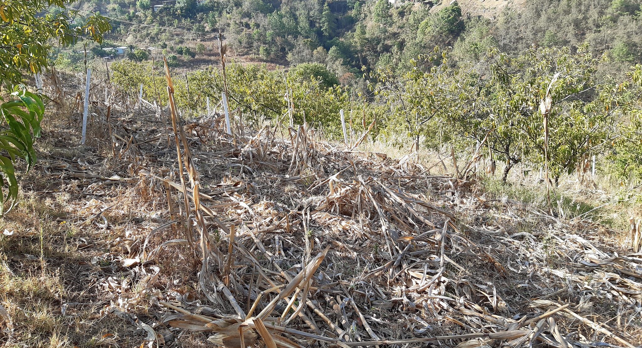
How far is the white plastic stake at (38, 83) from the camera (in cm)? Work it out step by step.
Endpoints: (37, 73), (41, 93)
True size ~ 27.8 cm
Size in the image = sqrt((41 - 37)**2 + (93 - 73)**2) = 20 px
Focal length ~ 350 px
Depth = focal length * true size / size in the image = 350 * 27.8 / 20 = 486.5 cm
